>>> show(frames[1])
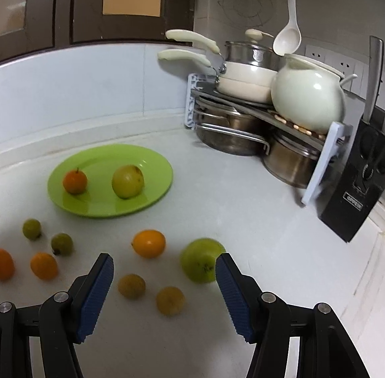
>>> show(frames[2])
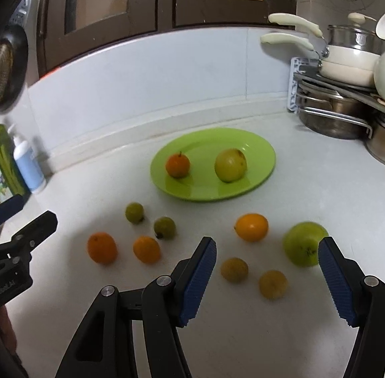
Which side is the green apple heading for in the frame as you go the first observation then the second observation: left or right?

Right

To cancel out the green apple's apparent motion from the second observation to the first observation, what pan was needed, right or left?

Left

